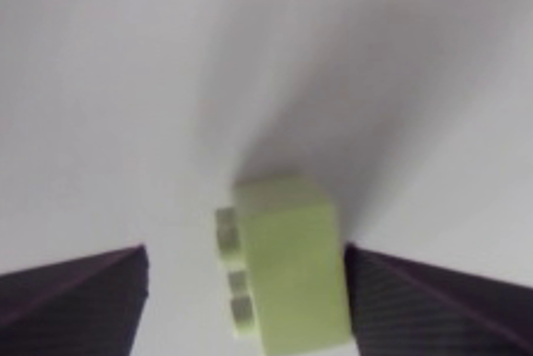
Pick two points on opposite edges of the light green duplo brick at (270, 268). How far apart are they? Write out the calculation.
Actual span ≈ 2.4 cm
Opposite edges: (228, 276), (342, 255)
Span in the image = √((342 − 228)² + (276 − 255)²) = 116 px
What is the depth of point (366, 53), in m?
0.131
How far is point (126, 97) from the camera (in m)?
0.127
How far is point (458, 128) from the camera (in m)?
0.134
